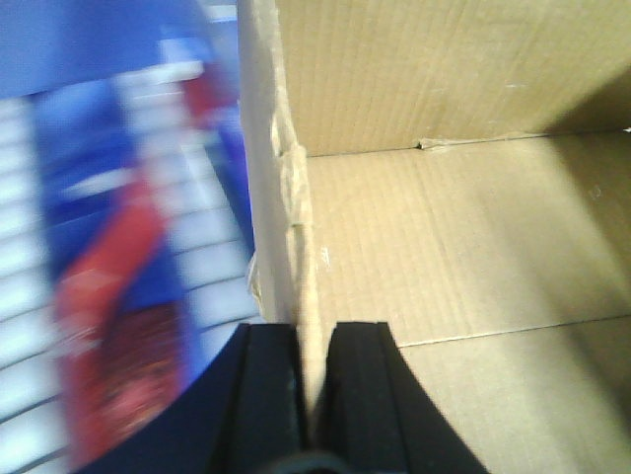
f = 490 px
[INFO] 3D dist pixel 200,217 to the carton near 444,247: 7 inches.
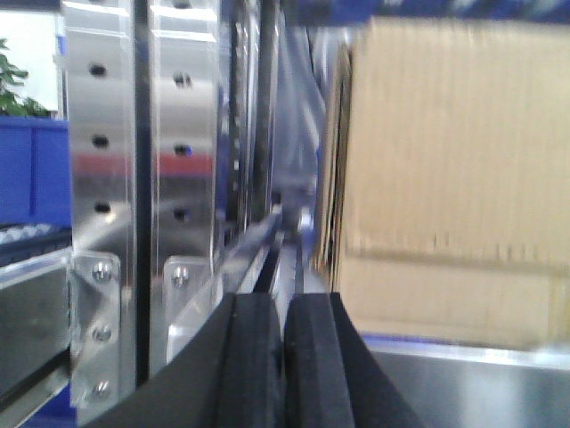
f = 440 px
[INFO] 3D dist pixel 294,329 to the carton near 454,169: 9 inches.
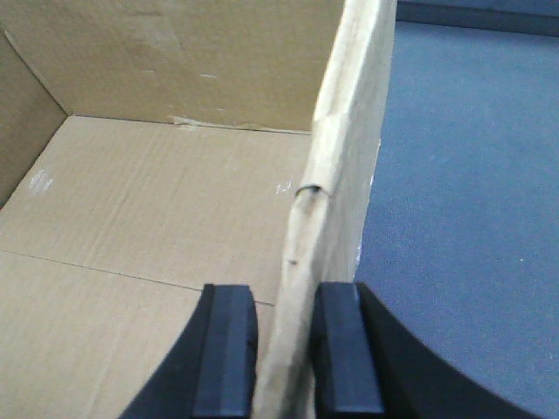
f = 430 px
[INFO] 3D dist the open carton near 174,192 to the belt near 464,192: 16 inches.
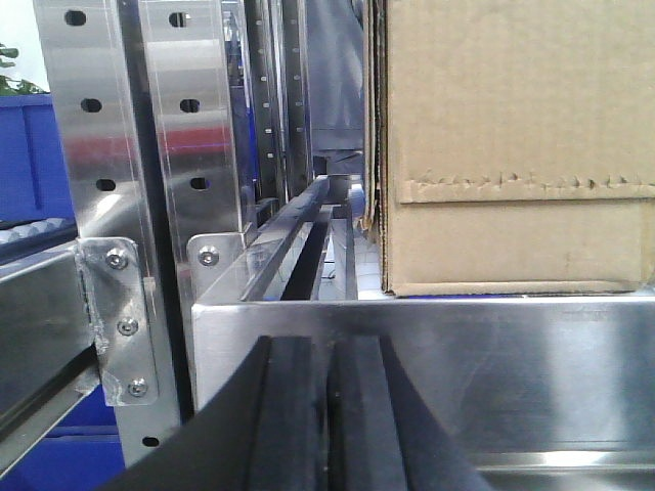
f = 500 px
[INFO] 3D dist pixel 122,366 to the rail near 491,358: 10 inches.
